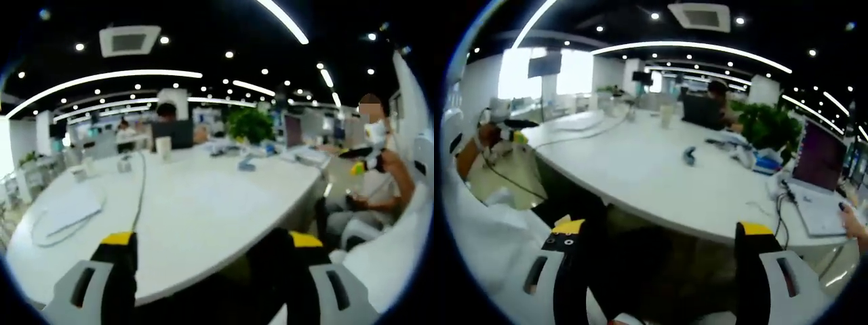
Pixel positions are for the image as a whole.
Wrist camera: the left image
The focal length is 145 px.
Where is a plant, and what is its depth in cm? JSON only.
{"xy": [251, 124], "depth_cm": 80.0}
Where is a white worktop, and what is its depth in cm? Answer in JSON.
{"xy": [196, 210], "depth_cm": 33.4}
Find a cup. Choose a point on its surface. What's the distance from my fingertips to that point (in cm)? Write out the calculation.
Where the fingertips would meet: pixel (212, 223), depth ≈ 12.4 cm
Cup: pixel (162, 147), depth ≈ 69.2 cm
Forward = object depth - fingertip depth = 69.2 - 12.4 = 56.8 cm
Right of the fingertips ≈ -26.2 cm
Down from the fingertips ≈ -15.4 cm
Straight-line distance = √(forward² + right² + down²) = √(56.8² + (-26.2)² + (-15.4)²) = 64.4 cm
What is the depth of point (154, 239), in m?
0.23
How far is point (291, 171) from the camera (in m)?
0.57
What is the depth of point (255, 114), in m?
0.81
